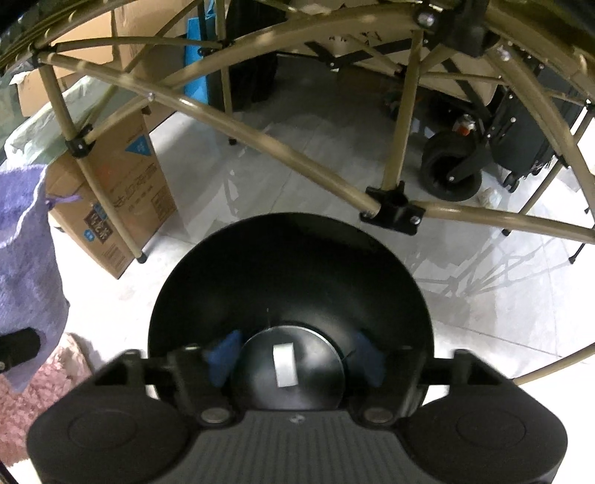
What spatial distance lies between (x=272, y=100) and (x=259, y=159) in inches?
14.55

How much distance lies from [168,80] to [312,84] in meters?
1.032

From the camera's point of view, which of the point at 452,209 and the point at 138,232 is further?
the point at 138,232

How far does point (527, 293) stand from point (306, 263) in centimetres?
63.1

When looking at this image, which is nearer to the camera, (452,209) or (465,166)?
(452,209)

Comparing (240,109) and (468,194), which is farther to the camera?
(240,109)

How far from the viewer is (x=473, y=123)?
1.946ft

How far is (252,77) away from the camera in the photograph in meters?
0.744

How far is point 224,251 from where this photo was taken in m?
0.249

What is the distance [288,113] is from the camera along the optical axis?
82.8 cm

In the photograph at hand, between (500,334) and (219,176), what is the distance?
77.3cm

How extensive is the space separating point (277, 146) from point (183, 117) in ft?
2.858

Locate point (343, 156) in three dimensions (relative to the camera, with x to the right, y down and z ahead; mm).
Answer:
(125, -313, 720)

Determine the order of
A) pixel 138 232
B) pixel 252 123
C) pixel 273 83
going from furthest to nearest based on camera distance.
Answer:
1. pixel 273 83
2. pixel 252 123
3. pixel 138 232

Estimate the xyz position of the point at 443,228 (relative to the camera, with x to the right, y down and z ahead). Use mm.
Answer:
(357, -99, 611)

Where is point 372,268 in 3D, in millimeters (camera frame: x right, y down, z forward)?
(69, 0, 256)

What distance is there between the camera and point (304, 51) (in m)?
0.530

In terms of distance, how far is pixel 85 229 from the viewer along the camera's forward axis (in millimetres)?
368

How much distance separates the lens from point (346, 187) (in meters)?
0.194

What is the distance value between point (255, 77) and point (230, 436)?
994 mm

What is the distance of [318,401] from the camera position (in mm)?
401

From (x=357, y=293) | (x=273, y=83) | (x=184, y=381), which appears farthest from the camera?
(x=273, y=83)

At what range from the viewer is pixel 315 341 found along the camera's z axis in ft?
1.469
